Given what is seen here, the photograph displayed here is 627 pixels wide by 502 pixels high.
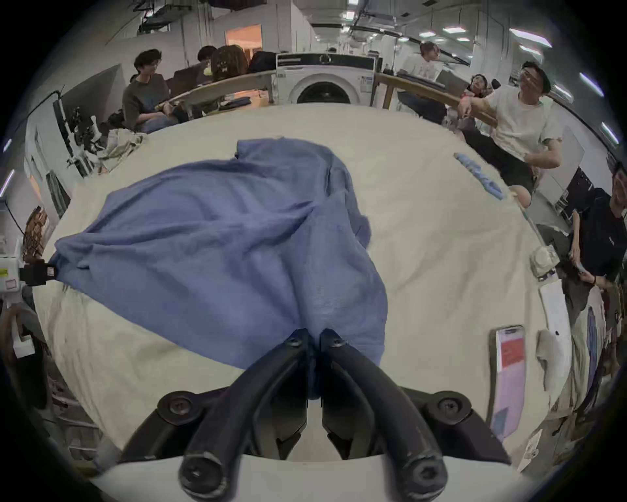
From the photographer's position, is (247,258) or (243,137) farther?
(243,137)

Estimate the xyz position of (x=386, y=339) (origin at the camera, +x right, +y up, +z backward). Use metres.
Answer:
(0.068, -0.082, -0.152)

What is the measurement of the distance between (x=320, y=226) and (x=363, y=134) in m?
0.369

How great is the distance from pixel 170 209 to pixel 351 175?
292 mm

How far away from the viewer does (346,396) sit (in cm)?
6.0

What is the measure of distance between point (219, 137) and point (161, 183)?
257 millimetres

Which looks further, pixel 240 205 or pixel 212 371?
pixel 240 205

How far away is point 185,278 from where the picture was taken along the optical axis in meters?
0.162

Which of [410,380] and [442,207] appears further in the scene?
[442,207]

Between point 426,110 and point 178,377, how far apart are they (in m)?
2.383

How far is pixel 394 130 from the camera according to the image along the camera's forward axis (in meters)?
0.449

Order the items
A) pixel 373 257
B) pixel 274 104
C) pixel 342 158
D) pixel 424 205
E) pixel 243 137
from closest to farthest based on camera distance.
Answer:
pixel 373 257, pixel 424 205, pixel 342 158, pixel 243 137, pixel 274 104

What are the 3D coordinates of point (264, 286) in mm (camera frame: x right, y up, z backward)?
(-44, -32, -162)

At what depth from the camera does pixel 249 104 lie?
1298 millimetres

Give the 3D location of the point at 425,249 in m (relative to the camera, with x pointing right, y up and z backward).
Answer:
(0.142, 0.002, -0.207)

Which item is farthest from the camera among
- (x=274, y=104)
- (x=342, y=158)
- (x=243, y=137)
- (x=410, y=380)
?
(x=274, y=104)

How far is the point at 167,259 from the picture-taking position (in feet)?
0.563

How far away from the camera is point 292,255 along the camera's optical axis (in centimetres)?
16.8

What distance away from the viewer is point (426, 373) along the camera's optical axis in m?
0.132

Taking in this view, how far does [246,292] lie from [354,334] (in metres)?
0.103

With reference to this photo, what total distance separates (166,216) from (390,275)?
12.14 inches

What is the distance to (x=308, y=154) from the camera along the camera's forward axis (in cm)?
27.1

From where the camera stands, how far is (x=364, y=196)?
0.840 ft
